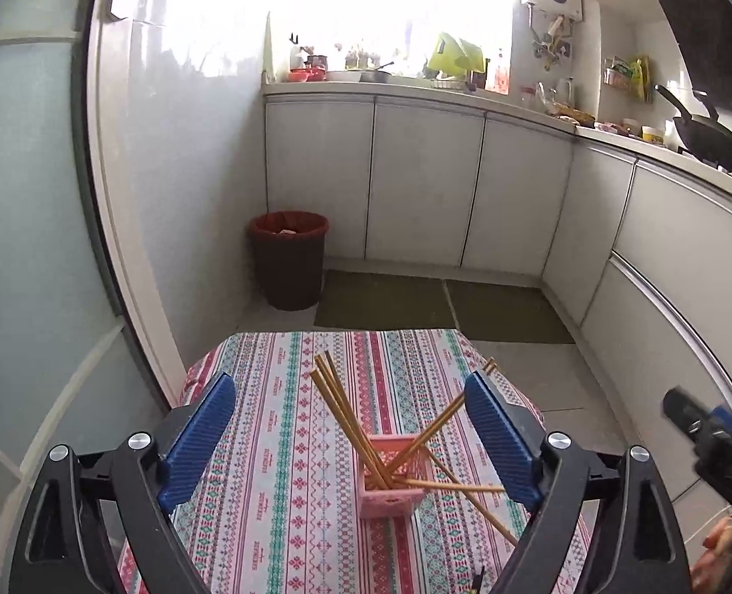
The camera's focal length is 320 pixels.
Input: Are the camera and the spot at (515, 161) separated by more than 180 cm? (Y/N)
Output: N.
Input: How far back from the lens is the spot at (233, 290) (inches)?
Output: 37.2 in.
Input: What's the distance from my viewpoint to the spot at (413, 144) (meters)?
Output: 1.035 m.
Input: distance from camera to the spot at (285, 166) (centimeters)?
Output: 109.5 cm.
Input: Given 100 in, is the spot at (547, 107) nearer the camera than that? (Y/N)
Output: Y.
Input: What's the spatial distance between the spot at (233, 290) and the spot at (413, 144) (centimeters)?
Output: 79.1 cm.
